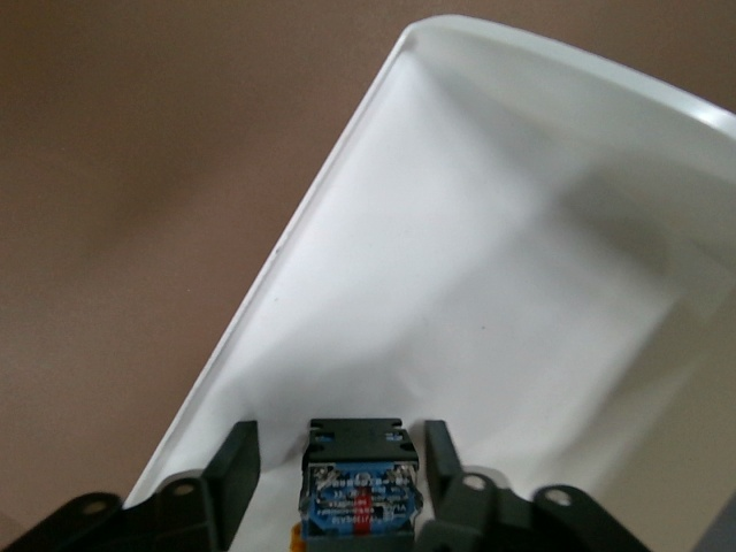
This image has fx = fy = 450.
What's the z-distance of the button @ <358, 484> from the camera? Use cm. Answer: 13.2 cm.
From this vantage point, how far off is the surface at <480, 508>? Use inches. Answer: 4.0 in.
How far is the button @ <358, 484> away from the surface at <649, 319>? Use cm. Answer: 11.7 cm.
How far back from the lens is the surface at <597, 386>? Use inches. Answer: 6.4 in.
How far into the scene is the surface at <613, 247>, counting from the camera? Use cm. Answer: 15.6 cm.
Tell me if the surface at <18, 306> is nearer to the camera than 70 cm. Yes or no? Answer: Yes.
